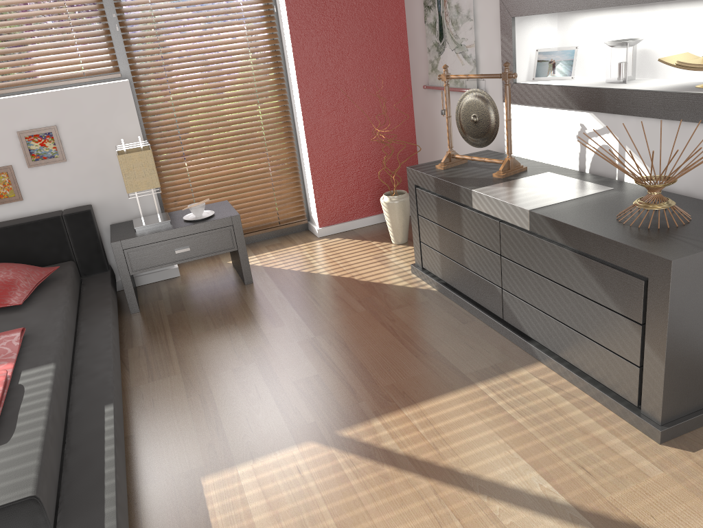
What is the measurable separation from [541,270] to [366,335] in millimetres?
877

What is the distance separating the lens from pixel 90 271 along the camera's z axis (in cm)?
348

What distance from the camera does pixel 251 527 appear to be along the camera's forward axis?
179 centimetres

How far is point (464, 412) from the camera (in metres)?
2.18

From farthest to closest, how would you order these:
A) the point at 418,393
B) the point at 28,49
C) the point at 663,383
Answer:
the point at 28,49, the point at 418,393, the point at 663,383

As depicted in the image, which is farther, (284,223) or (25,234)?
(284,223)

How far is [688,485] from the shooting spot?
68.1 inches

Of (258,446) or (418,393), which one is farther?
(418,393)

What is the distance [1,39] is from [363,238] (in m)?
2.40

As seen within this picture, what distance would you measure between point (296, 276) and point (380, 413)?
4.95 ft

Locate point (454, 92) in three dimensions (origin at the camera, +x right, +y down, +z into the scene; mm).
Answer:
(617, -1030, 3662)

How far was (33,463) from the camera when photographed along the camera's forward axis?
1.70 metres

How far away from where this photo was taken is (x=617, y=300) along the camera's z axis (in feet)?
6.40

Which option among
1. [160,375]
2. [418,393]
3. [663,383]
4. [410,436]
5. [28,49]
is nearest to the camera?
[663,383]

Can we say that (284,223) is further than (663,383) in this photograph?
Yes

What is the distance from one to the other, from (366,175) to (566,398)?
2422 millimetres

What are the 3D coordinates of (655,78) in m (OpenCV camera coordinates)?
(1.29, -0.79, 2.59)

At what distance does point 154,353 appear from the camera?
9.52 ft

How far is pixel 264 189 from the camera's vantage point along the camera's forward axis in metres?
4.20

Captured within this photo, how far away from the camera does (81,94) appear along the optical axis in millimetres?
3367

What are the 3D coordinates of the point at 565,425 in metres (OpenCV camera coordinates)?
(0.72, 0.54, 2.04)

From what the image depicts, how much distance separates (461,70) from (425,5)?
523 millimetres

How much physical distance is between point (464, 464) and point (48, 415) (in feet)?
4.35
